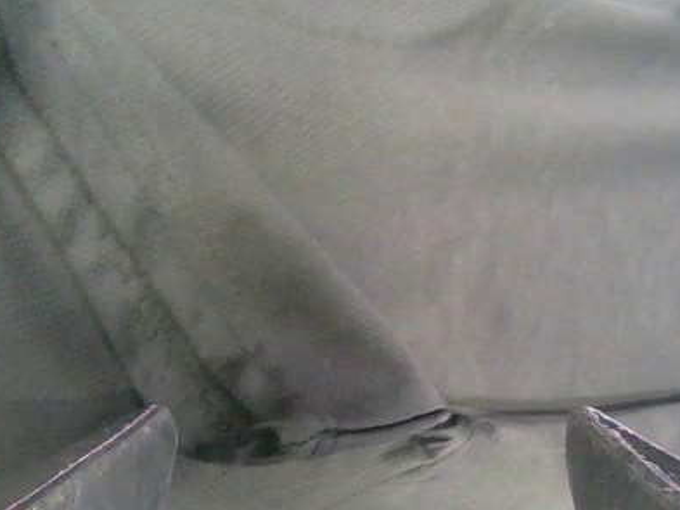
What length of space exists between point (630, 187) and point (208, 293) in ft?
0.47

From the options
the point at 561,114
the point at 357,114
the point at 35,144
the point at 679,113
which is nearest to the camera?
the point at 35,144

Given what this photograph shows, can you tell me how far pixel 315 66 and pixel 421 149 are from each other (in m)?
0.04

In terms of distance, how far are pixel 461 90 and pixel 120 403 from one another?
4.71 inches

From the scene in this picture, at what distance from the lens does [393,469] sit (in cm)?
19.6

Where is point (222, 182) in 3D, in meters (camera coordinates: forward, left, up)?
(0.164, 0.027, 0.017)

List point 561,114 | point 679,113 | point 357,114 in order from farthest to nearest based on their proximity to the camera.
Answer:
point 679,113, point 561,114, point 357,114

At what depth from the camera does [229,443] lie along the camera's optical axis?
0.570 feet

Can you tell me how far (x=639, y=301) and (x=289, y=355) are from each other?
0.426ft

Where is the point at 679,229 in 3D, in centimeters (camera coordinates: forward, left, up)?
(23.2, -12.1, 1.0)

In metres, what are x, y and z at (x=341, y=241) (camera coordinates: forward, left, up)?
(0.179, -0.001, 0.003)

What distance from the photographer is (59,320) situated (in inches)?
6.07

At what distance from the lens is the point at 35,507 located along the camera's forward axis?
0.09 meters

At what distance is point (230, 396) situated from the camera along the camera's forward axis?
0.17 meters

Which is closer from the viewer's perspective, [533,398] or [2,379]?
[2,379]

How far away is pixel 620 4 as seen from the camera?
0.672 feet

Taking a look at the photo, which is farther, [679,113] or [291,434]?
[679,113]

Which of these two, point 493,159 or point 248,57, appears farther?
point 493,159

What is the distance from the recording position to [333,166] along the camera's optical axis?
175 millimetres

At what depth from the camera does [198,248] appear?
0.16m

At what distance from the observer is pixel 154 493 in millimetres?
136

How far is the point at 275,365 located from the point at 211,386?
0.02 metres

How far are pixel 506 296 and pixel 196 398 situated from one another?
0.10 meters
